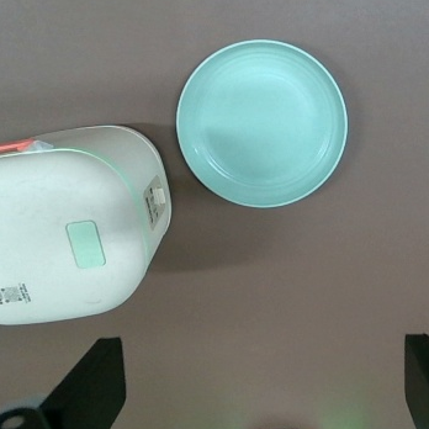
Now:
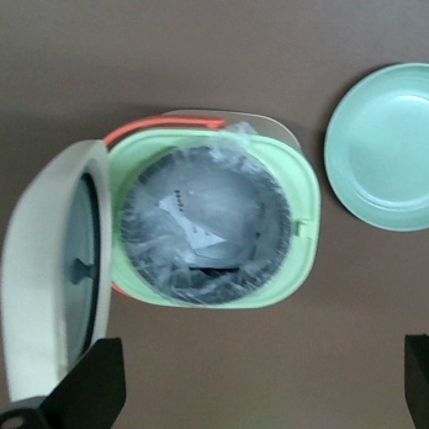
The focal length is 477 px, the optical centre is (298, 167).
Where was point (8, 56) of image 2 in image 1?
out of view
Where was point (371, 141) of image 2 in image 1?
[227, 125]
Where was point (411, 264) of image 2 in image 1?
[306, 236]
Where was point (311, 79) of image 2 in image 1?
[154, 79]
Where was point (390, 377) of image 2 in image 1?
[319, 350]
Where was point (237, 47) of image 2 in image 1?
[77, 65]
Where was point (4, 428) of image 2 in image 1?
on the gripper
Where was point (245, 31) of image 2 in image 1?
[80, 48]
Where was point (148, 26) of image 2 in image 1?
out of view
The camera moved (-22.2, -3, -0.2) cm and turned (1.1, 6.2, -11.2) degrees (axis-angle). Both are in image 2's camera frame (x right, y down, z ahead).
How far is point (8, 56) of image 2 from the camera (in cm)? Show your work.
Same point in image 1: out of view, so can't triangulate
Depth ~ 51.1 cm
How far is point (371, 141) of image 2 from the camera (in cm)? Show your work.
Same point in image 1: (227, 125)
Lens distortion: small
Without the rotation = (227, 125) rotated by (-1.1, -6.2, 11.2) degrees = (183, 115)
Disparity in x = 183 - 371 = -188 px
Pixels from centre = 183 - 298 = -115 px
Depth = (focal length * move right - pixels from centre * move ahead) / disparity = (477 * (-22.2) - (-115) * (-0.2)) / (-188) = (-10589.4 - 23) / (-188) = -10612.4 / (-188) = 56.4 cm
